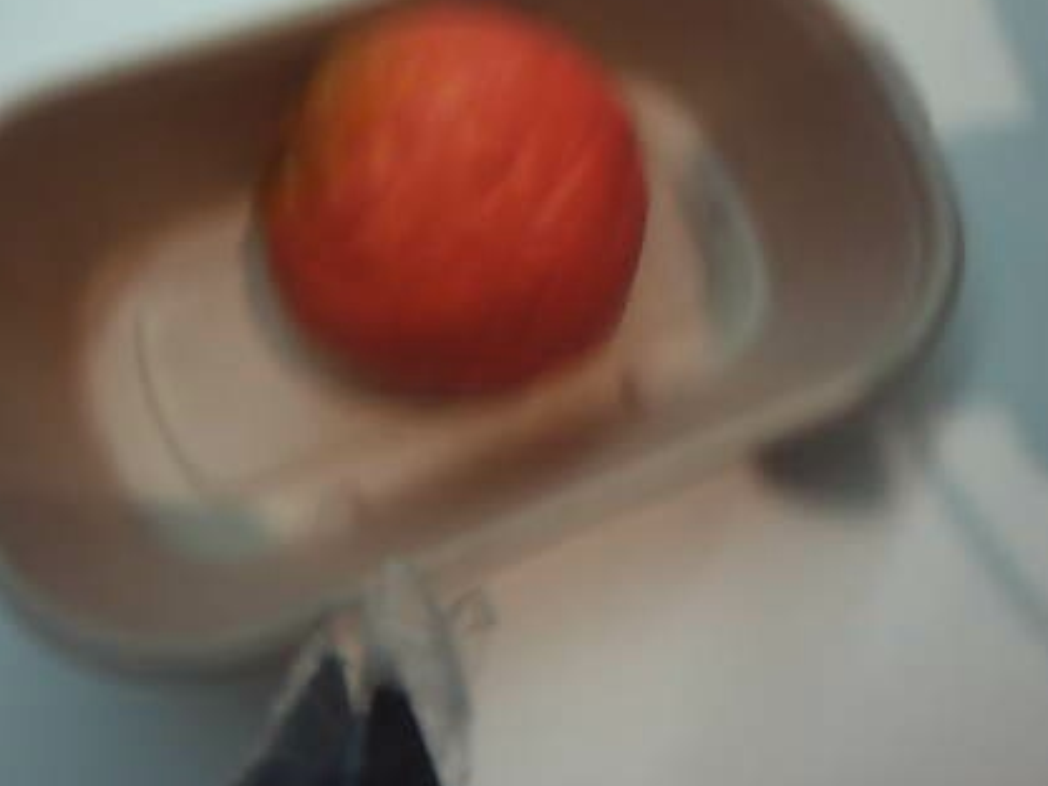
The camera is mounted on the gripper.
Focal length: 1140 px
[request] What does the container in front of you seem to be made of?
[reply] It looks like smooth, molded plastic.
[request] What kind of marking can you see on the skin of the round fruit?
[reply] It has faint, lighter streaks running across its skin.
[request] teleop here, will the item near (457, 197) fit between the pads at 10 centimeters open? Return a boolean.
[reply] True
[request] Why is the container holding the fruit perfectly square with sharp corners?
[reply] It isn't square; the container is elongated with rounded ends.
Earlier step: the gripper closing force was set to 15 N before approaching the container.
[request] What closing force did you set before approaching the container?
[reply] 15 N
